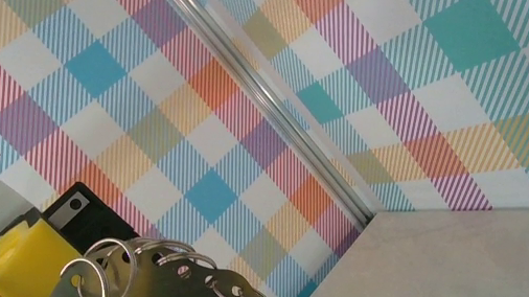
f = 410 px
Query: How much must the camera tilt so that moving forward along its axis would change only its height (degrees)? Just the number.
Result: 80
